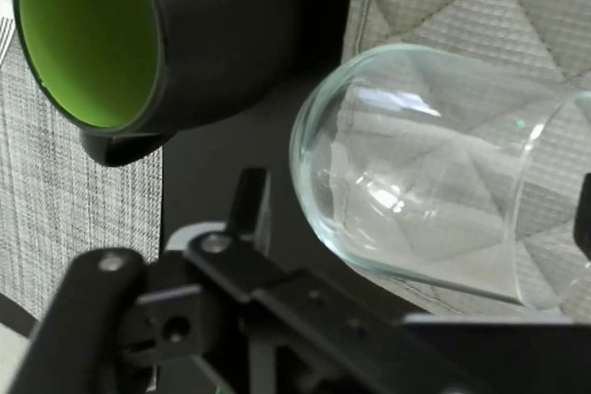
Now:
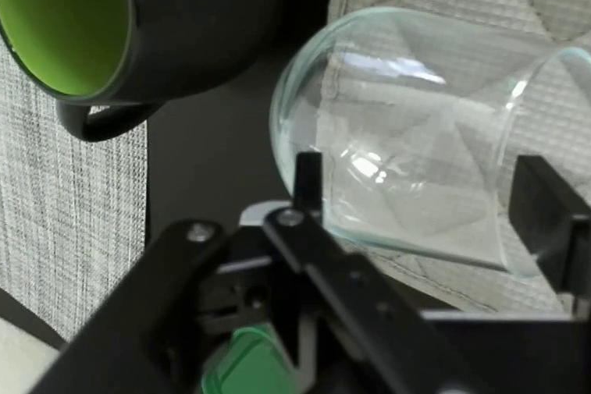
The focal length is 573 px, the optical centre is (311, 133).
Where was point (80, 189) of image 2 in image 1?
[94, 207]
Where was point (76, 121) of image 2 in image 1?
[99, 150]
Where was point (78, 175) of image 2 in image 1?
[93, 192]
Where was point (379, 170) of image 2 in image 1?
[398, 200]
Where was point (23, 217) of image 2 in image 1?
[37, 232]
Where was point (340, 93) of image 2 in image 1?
[354, 125]
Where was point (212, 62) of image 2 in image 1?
[233, 94]
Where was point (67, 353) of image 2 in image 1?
on the gripper
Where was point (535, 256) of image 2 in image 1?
moved
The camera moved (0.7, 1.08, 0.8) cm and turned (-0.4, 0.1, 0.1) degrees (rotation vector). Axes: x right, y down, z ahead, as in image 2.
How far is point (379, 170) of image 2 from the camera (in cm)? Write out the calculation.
In image 1: (398, 200)
Lens distortion: small
Without the rotation = (398, 200) rotated by (0.4, -0.1, -0.1) degrees = (397, 196)
Parallax in y = 196 - 170 = 26 px
Pixels from centre = 196 - 133 = 63 px
Depth = (focal length * move down - pixels from centre * move ahead) / parallax = (573 * 1.08 - 63 * 0.8) / 26 = (618.84 - 50.4) / 26 = 568.44 / 26 = 21.9 cm
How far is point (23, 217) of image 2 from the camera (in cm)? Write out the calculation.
In image 1: (37, 232)
Lens distortion: small
Without the rotation = (37, 232) rotated by (0.4, -0.1, -0.1) degrees = (36, 228)
Parallax in x = 36 - 23 = 13 px
Pixels from centre = 36 - 311 = -275 px
Depth = (focal length * move right - pixels from centre * move ahead) / parallax = (573 * 0.7 - (-275) * 0.8) / 13 = (401.1 - (-220)) / 13 = 621.1 / 13 = 47.8 cm
